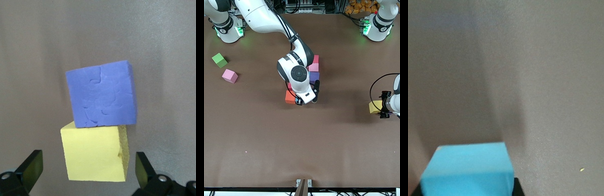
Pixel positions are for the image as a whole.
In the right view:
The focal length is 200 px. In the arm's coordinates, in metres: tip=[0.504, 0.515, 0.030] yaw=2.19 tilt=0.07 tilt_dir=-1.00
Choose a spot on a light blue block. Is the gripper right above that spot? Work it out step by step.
Light blue block: at (467, 186)
Going straight down, the gripper lands at: (470, 185)
Offset right in the picture: about 0.002 m
Offset up in the picture: about 0.013 m
Picture right, in the arm's axes = (cos(yaw), sin(yaw)) = (cos(2.19), sin(2.19)) = (-0.580, 0.814)
Picture up, in the arm's axes = (-sin(yaw), cos(yaw)) = (-0.814, -0.580)
Move = offset right * picture right + offset up * picture up = 0.002 * (-0.580, 0.814) + 0.013 * (-0.814, -0.580) = (-0.012, -0.006) m
New position = tip + move = (0.504, 0.515) + (-0.012, -0.006) = (0.492, 0.509) m
Distance to move = sqrt((-0.012)^2 + (-0.006)^2) = 0.013 m
Lined up (within 0.02 m)? 0.013 < 0.02, so yes
